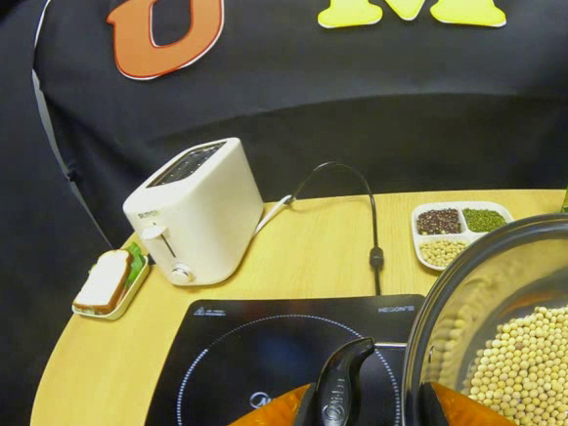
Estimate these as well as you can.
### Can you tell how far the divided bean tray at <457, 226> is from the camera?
~0.367 metres

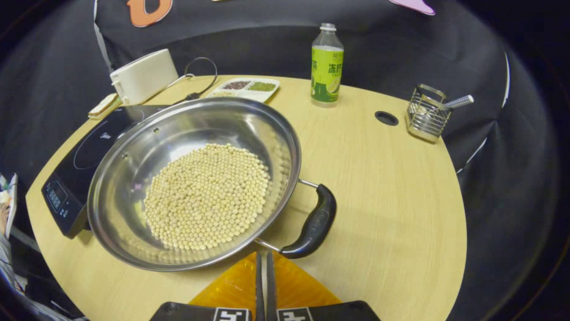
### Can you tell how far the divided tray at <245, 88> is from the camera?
~0.463 metres

